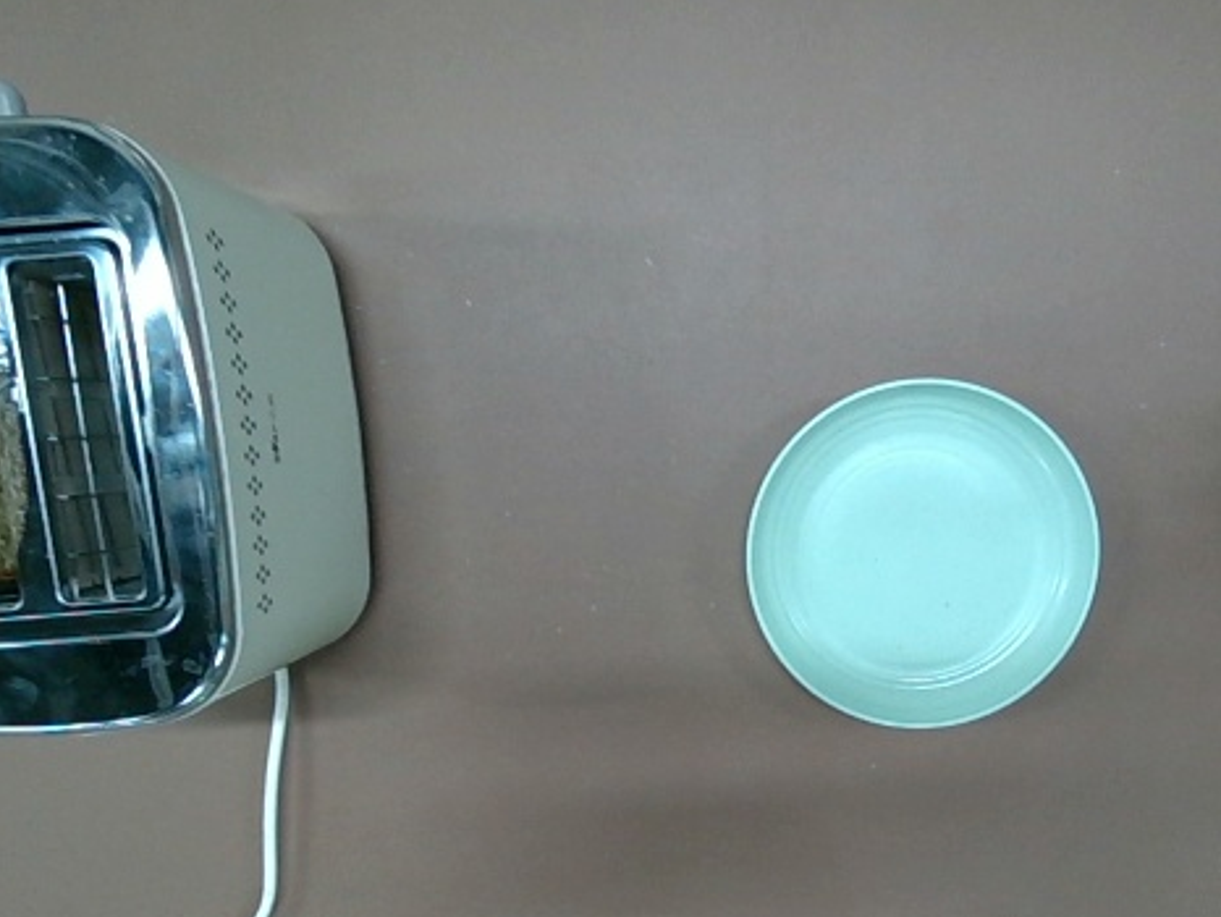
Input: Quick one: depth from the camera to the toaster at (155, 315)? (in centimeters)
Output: Roughly 40.4 centimeters from the viewpoint.
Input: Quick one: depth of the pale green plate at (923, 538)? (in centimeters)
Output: Roughly 59.0 centimeters from the viewpoint.
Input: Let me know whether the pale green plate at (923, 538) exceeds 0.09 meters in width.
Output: yep
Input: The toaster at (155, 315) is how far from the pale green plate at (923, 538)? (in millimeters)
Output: Approximately 398 millimeters.
